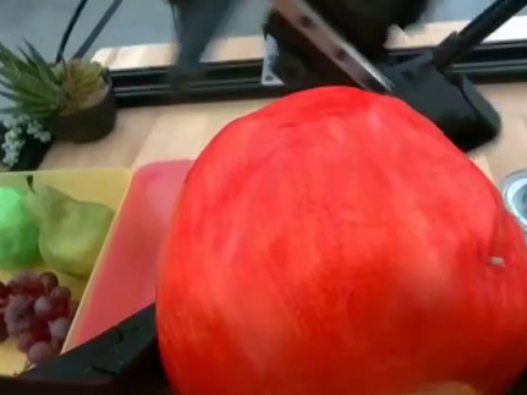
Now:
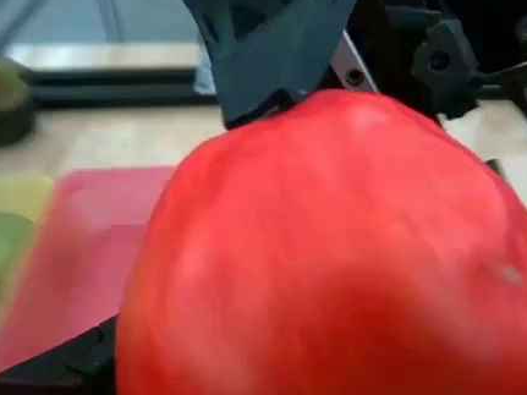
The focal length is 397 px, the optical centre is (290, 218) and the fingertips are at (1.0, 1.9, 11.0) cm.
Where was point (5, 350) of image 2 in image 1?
[96, 326]
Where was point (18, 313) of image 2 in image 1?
[106, 293]
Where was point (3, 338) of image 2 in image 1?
[92, 313]
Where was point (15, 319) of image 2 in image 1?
[100, 297]
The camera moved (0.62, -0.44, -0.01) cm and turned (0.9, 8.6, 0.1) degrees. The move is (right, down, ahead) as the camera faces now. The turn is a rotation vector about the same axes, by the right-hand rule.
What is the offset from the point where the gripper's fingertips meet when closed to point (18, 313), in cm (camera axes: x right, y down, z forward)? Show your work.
Same point in image 1: (106, 293)
Lens distortion: small
With the camera's turn undone = (106, 293) rotated by (-0.9, -8.6, -0.1) degrees = (27, 307)
Shift in x = 27 - 18 = 9 px, too small to triangulate
Depth by eye ≈ 27.7 cm
Right of the camera ≈ -19.2 cm
Down from the camera ≈ 6.8 cm
Offset = (right, down, depth) - fingertips = (-19.2, 6.8, 27.7) - (1.0, 1.9, 11.0) = (-20.2, 4.9, 16.7) cm
Is that point where the fingertips would close? no
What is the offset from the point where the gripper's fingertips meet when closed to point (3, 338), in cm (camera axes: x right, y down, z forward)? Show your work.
Same point in image 1: (92, 313)
Lens distortion: small
With the camera's turn undone = (92, 313) rotated by (-0.9, -8.6, -0.1) degrees = (10, 329)
Shift in y = 329 - 338 = -9 px, too small to triangulate
Depth by eye ≈ 26.0 cm
Right of the camera ≈ -19.1 cm
Down from the camera ≈ 8.0 cm
Offset = (right, down, depth) - fingertips = (-19.1, 8.0, 26.0) - (1.0, 1.9, 11.0) = (-20.1, 6.1, 15.0) cm
Is that point where the fingertips would close? no
